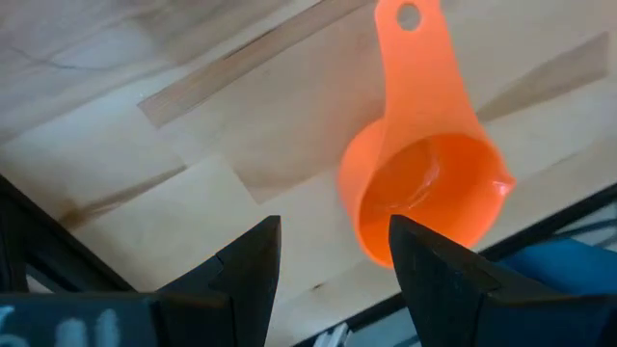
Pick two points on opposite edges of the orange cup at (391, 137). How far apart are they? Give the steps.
Actual size ≈ 7.5 cm
Edges: (342, 159), (470, 104)
Size in pixels = √((470 − 342)² + (159 − 104)²) = 139 px
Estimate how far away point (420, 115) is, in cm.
14.0
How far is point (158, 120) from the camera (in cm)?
17.0
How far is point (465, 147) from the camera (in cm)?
16.3
